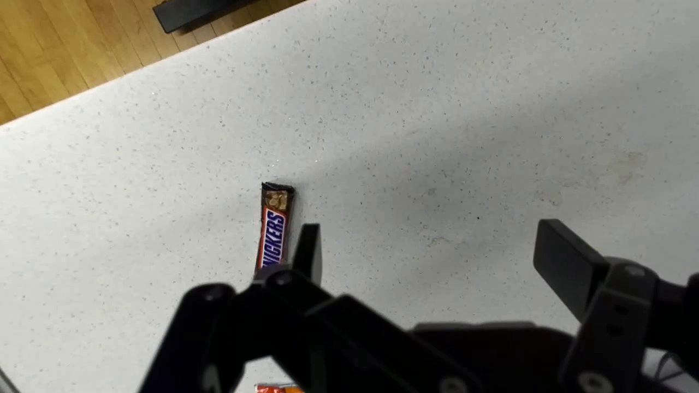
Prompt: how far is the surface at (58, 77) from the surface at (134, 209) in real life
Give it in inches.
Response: About 41.4 inches apart.

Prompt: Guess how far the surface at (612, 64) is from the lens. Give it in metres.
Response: That's 0.435 metres.

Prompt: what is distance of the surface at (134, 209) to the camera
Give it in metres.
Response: About 0.424 metres.

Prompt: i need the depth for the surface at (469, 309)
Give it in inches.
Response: Maybe 19.8 inches.

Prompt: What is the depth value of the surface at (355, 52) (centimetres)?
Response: The camera is 40.4 centimetres from the surface at (355, 52).

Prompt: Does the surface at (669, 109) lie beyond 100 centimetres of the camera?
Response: no

